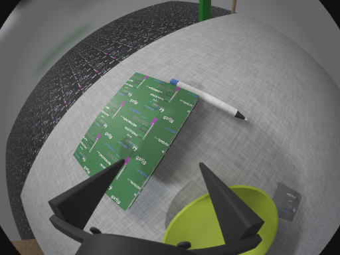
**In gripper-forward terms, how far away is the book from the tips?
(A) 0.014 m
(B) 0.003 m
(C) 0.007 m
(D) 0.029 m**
(D) 0.029 m

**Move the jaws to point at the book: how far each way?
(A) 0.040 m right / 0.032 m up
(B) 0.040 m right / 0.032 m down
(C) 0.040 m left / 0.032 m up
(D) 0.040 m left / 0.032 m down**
(C) 0.040 m left / 0.032 m up

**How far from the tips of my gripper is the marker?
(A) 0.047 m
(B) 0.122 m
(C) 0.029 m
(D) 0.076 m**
(B) 0.122 m

